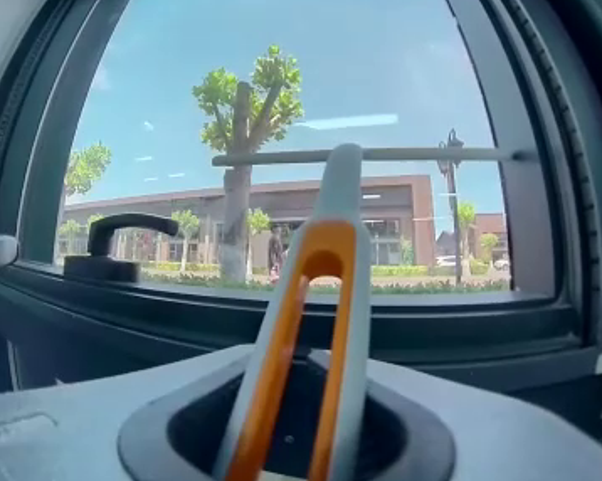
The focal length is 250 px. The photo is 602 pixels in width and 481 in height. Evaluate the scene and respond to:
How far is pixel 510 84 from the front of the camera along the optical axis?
0.136 metres

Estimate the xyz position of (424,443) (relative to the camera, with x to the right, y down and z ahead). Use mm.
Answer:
(30, 49, 50)

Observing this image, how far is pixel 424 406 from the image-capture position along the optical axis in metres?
0.062

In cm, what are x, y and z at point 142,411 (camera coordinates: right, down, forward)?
(-4.2, 4.6, 5.5)

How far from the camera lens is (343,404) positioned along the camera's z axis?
64 millimetres

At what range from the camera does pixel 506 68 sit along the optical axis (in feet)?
0.439

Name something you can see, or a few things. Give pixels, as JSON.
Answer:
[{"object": "blade", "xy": [369, 155]}]

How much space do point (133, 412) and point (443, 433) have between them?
0.078m

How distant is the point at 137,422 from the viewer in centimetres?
5.0

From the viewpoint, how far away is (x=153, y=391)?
0.211ft

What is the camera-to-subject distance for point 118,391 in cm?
6.0

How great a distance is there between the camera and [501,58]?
0.135 m
